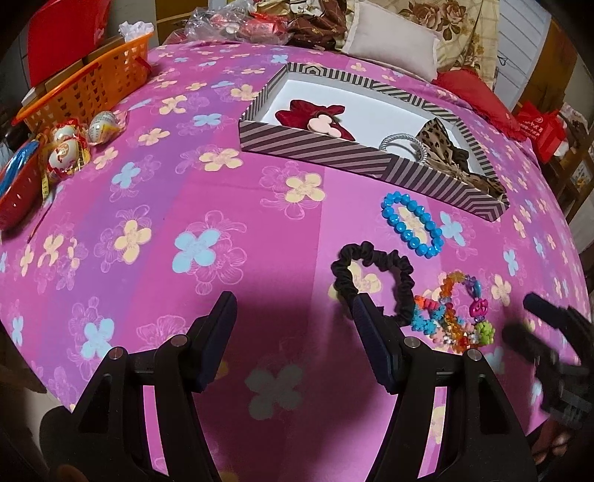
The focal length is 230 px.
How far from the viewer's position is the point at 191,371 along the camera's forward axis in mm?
64

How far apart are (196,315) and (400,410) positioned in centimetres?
13.1

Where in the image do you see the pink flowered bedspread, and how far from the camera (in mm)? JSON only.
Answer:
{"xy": [223, 207], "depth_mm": 182}

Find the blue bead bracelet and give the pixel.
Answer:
[411, 230]

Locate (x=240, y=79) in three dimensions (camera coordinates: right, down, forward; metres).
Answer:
(-0.095, -0.289, 0.323)

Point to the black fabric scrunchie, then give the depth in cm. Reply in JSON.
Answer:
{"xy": [371, 274], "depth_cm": 16.5}

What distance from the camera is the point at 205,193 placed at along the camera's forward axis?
0.187 metres

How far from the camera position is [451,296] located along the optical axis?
16.1 centimetres

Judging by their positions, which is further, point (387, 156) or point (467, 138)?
point (467, 138)

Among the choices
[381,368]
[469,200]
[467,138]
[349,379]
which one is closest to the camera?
[381,368]

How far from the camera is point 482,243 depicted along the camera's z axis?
7.74 inches

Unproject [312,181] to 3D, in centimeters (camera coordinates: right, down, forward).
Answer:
(1.7, -5.7, 20.6)

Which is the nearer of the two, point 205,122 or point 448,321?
point 448,321

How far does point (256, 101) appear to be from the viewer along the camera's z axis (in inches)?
8.45

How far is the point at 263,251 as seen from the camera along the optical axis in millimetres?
166

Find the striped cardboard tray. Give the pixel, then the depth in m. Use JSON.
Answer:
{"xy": [333, 152], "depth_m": 0.200}

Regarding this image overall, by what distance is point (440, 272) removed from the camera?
0.172 m

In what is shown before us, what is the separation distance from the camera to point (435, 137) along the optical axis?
22.4cm

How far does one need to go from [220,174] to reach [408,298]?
19.0 cm

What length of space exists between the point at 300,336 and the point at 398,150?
0.803ft

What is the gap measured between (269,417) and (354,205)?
17.8 cm
